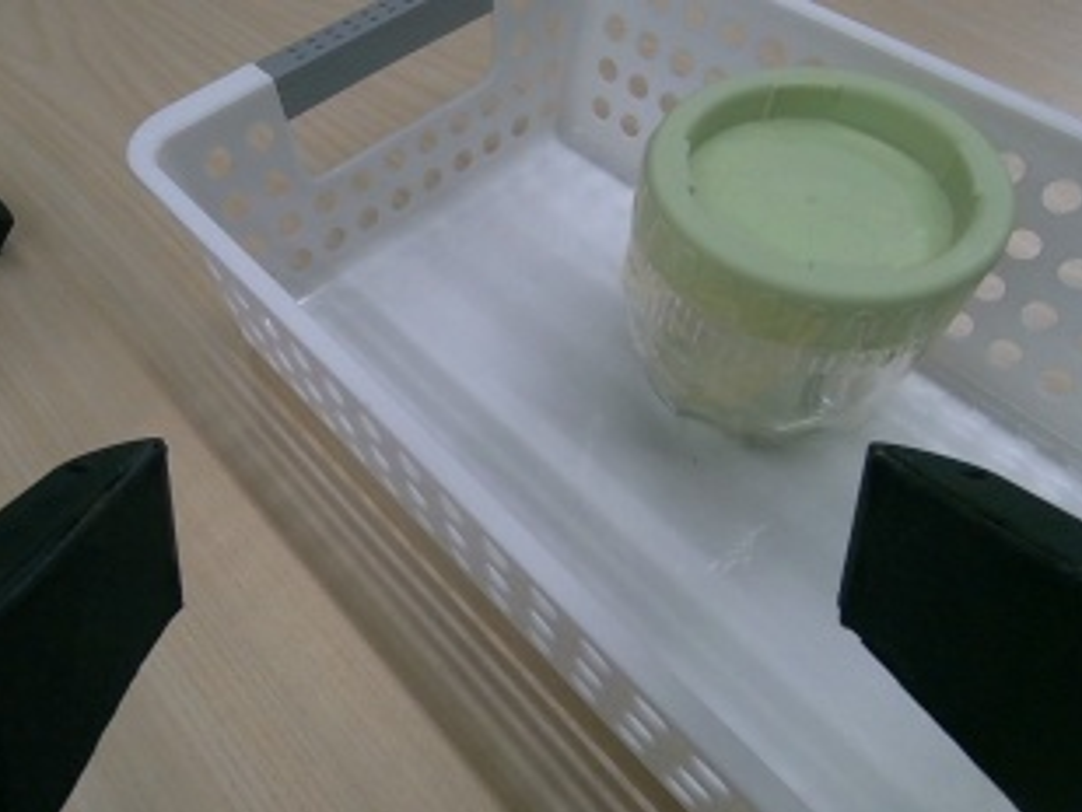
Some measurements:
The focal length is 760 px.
The green lid: how wide? Answer in cm. No need to be exact. Answer: 7 cm
Which one is less deep in the scene, the white basket or the green lid? Answer: the green lid
Camera-to-grey handle range? Answer in cm. No need to be exact. Answer: 21 cm
Based on this photo, what's the distance between the white basket located at 414,267 and the green lid located at 828,204? Answer in cm. No need to be exact. Answer: 13 cm
